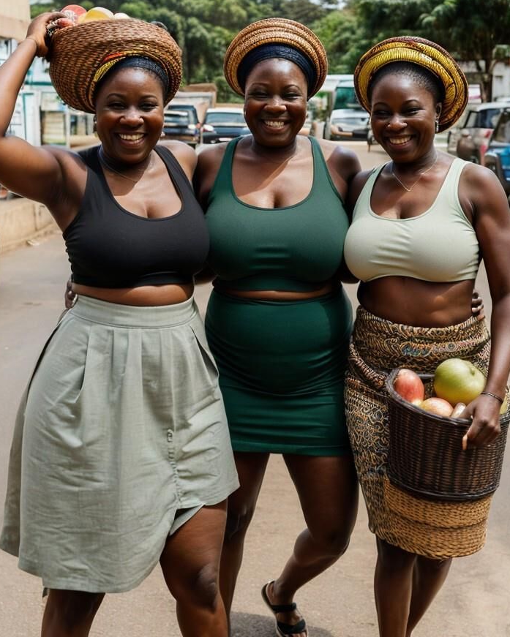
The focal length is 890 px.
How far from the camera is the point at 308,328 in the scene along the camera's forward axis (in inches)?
117

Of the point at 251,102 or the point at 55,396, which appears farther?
the point at 251,102

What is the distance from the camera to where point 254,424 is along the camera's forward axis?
3.05 m

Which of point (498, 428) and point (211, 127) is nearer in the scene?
point (498, 428)

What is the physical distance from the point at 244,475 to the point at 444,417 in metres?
0.85

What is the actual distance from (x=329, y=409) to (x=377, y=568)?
1.79 ft

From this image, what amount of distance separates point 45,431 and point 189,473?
17.5 inches

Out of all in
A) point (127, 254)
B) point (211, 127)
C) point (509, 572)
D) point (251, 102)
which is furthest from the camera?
point (211, 127)

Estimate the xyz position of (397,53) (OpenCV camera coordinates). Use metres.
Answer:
(0.46, -0.85, 2.85)

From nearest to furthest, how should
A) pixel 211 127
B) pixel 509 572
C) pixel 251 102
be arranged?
pixel 251 102 < pixel 509 572 < pixel 211 127

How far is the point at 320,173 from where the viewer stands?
305cm

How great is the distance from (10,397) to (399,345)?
394 centimetres

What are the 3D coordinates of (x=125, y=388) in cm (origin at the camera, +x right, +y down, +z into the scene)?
(-37, 20, 252)

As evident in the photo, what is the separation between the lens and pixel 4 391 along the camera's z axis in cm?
624

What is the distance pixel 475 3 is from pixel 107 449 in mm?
28718

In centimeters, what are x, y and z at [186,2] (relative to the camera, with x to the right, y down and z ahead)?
(-424, -1969, 5493)

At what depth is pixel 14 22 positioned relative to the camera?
18.3 meters

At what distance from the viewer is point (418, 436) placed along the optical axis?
261 cm

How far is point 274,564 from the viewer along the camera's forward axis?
3.87 m

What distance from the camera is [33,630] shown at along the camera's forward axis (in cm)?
338

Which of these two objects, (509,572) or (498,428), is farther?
(509,572)

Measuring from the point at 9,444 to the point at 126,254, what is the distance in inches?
120

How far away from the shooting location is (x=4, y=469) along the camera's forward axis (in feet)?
16.1
